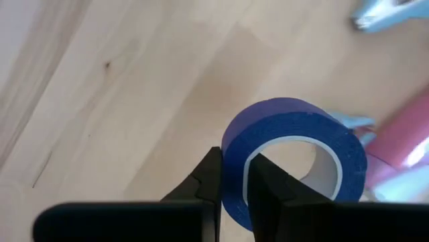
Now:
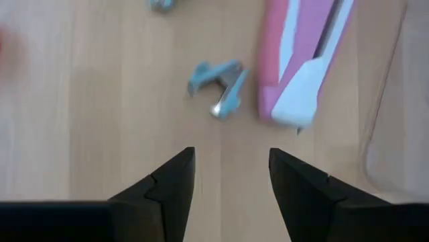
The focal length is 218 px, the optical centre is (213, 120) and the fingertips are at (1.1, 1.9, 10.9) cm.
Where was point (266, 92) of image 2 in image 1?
[384, 170]
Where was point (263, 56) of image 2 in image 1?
[391, 132]
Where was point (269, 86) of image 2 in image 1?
[391, 166]
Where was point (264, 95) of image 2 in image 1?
[379, 169]
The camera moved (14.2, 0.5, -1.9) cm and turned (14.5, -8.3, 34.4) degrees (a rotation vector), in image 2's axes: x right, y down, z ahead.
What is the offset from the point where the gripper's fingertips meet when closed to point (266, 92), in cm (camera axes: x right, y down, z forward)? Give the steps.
Same point in image 1: (384, 170)
Lens distortion: small
Corrected for the turn = (384, 170) rotated by (-14.5, 8.3, -34.4) degrees = (463, 101)
Shift in x = 463 - 266 = 197 px
Pixels from centre = 463 - 213 = 250 px
Depth = (focal length · move right - pixels from centre · move ahead) / shift = (218 · 14.2 - 250 · (-1.9)) / 197 = (3095.6 - (-475)) / 197 = 3570.6 / 197 = 18.1 cm
Right of the camera = (x - centre x) · depth / focal length = (266 - 213) · 18.1 / 218 = 4.4 cm
Down from the camera = (y - centre y) · depth / focal length = (92 - 120) · 18.1 / 218 = -2.3 cm
Offset = (right, down, depth) - fingertips = (4.4, -2.3, 18.1) - (1.1, 1.9, 10.9) = (3.3, -4.2, 7.2) cm
Between the fingers? no
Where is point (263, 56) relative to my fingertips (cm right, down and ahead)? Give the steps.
Same point in image 1: (391, 132)
Lens distortion: small
Corrected for the turn = (391, 132) rotated by (-14.5, 8.3, -34.4) degrees = (433, 63)
Shift in x = 433 - 263 = 170 px
Pixels from centre = 433 - 213 = 220 px
Depth = (focal length · move right - pixels from centre · move ahead) / shift = (218 · 14.2 - 220 · (-1.9)) / 170 = (3095.6 - (-418)) / 170 = 3513.6 / 170 = 20.7 cm
Right of the camera = (x - centre x) · depth / focal length = (263 - 213) · 20.7 / 218 = 4.7 cm
Down from the camera = (y - centre y) · depth / focal length = (56 - 120) · 20.7 / 218 = -6.1 cm
Offset = (right, down, depth) - fingertips = (4.7, -6.1, 20.7) - (1.1, 1.9, 10.9) = (3.6, -8.0, 9.8) cm
Between the fingers? no
